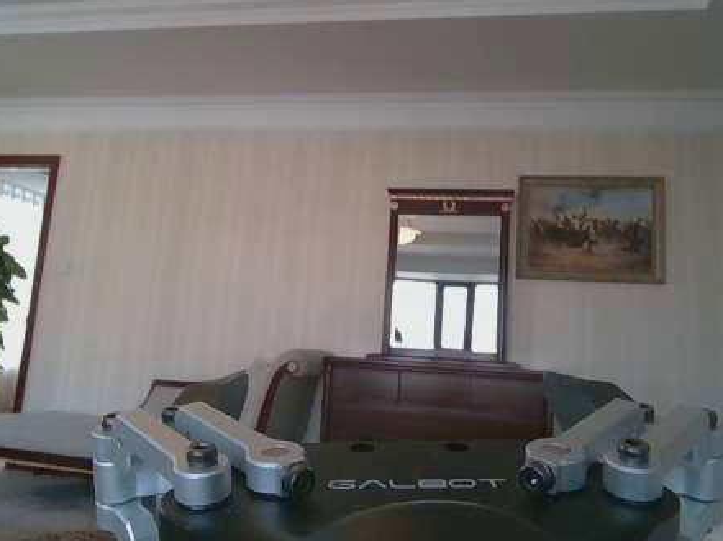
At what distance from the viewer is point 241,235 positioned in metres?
4.07

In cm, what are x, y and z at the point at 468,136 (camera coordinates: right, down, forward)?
(64.4, -81.3, 388.0)

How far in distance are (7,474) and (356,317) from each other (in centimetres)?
232.8

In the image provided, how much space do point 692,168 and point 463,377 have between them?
70.73 inches

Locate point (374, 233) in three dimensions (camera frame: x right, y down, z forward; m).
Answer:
(0.078, -0.228, 3.914)

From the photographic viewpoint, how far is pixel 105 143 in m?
4.33

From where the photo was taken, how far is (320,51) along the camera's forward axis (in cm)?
341.3

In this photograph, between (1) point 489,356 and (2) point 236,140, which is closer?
(1) point 489,356

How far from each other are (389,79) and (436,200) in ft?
2.50

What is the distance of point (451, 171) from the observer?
12.710 feet

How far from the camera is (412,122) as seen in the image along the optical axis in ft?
12.98

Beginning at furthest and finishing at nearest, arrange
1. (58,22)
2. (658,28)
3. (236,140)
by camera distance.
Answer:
(236,140)
(58,22)
(658,28)

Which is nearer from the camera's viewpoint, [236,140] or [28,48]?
[28,48]

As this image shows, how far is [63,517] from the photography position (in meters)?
3.22

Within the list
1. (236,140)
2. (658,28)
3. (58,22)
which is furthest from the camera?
(236,140)

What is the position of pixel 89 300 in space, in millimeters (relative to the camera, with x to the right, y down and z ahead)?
(-1770, 194, 4205)

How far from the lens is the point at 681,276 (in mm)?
3552

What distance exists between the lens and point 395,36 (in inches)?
125.77

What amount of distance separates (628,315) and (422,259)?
3.888 feet

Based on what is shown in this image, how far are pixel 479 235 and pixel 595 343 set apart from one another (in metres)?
0.88

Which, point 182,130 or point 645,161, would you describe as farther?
point 182,130

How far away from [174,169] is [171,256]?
0.58 metres

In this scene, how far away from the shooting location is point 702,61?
10.645 feet
